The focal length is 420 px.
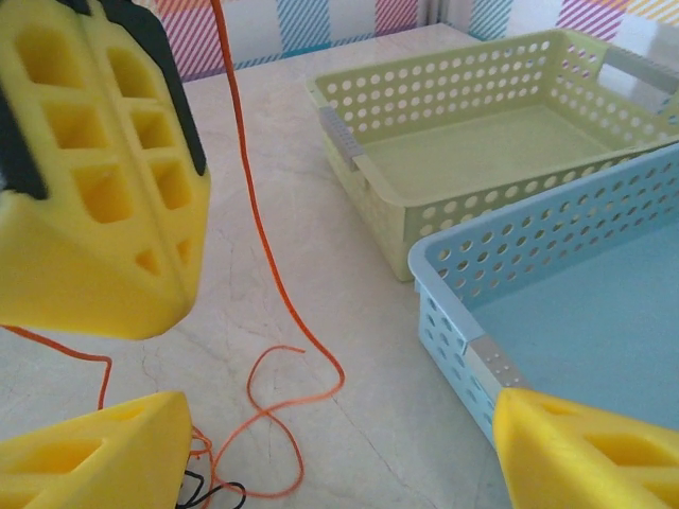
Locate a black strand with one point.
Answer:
[219,487]

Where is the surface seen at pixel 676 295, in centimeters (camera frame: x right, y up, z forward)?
(23.6, -2.7, 28.5)

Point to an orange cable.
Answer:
[274,265]

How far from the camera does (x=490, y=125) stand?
455 millimetres

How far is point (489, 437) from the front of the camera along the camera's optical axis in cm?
22.5

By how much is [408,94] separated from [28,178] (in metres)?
0.411

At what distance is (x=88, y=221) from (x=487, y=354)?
15.8 centimetres

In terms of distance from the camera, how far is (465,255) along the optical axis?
9.63 inches

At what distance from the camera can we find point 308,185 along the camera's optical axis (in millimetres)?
407

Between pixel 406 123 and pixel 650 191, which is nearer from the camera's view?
pixel 650 191

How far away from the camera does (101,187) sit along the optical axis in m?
0.078

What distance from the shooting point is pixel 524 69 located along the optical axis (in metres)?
0.446

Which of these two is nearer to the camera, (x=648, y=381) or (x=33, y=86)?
(x=33, y=86)

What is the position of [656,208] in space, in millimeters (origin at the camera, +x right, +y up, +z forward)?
(240, 36, 308)

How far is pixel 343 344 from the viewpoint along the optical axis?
0.281 metres

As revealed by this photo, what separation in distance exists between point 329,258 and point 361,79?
0.606ft

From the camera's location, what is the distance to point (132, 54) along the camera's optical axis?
8.8cm

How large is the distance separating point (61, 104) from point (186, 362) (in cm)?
23.6

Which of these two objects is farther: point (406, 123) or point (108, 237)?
point (406, 123)
